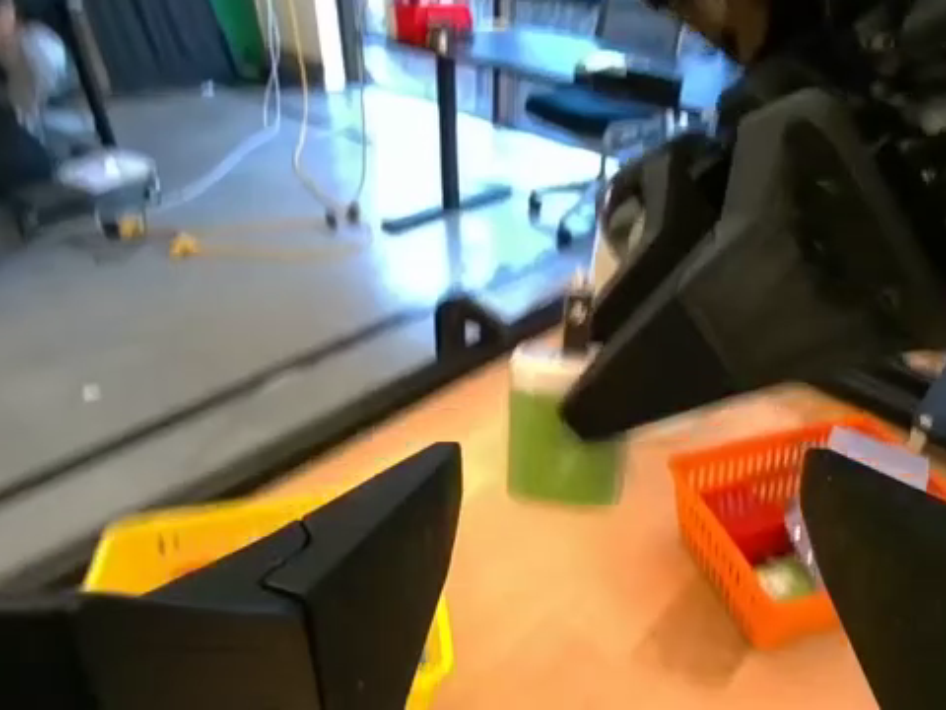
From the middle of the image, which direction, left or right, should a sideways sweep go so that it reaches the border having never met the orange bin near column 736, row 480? Left
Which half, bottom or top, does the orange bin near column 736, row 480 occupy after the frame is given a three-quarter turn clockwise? Top
